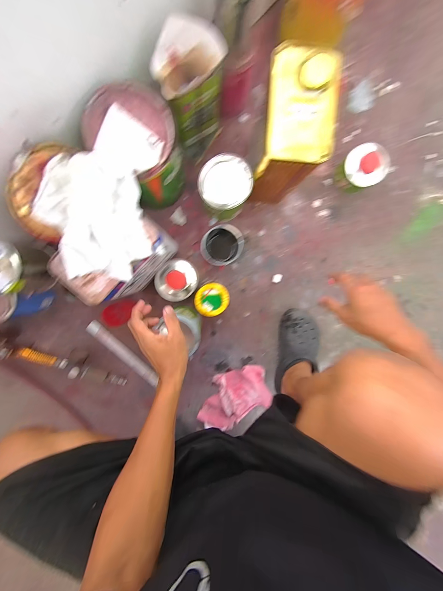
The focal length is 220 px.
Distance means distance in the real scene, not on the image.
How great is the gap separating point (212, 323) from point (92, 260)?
1.201 ft

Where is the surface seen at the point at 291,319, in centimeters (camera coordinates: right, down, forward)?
(19.4, 6.5, 61.1)

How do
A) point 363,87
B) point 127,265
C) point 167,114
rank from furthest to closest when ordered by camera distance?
point 363,87, point 167,114, point 127,265

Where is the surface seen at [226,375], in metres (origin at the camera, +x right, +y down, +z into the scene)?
(0.014, 0.236, 0.652)

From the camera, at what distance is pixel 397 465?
7.15 inches

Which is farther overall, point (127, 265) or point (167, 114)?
point (167, 114)

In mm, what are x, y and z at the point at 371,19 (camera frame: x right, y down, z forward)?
(423, -779, 626)

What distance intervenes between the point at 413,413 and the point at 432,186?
76.7 centimetres

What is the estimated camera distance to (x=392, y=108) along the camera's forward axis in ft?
2.037

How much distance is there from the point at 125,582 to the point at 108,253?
0.409 m

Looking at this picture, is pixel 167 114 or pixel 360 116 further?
pixel 360 116

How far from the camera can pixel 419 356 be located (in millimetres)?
301

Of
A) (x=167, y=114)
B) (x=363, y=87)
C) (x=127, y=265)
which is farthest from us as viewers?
(x=363, y=87)

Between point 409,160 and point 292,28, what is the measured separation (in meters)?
0.453

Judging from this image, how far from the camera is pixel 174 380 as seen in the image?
0.387 meters

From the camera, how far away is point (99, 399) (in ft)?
2.115

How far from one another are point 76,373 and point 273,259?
1.995 feet

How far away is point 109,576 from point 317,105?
2.267 feet

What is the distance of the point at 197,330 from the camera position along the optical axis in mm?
512

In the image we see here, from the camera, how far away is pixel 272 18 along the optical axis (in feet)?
1.777

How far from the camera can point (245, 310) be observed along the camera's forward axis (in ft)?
2.098

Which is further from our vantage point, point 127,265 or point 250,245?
point 250,245

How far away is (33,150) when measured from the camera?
38.3cm
